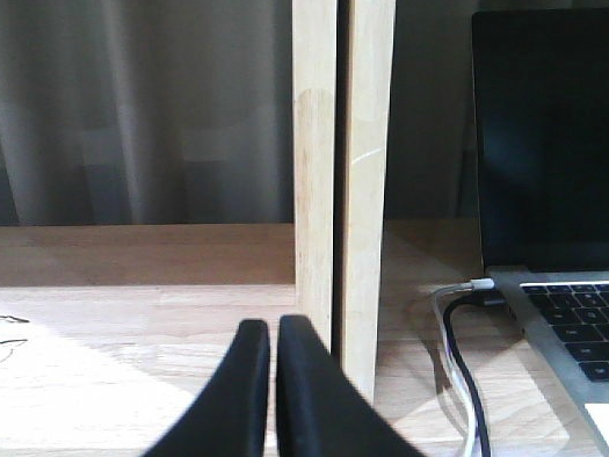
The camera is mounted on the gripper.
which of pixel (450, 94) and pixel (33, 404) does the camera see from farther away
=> Pixel (450, 94)
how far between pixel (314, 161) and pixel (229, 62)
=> 15.2 inches
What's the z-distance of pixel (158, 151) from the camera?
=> 25.0 inches
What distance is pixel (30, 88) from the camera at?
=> 23.5 inches
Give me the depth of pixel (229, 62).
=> 23.8 inches
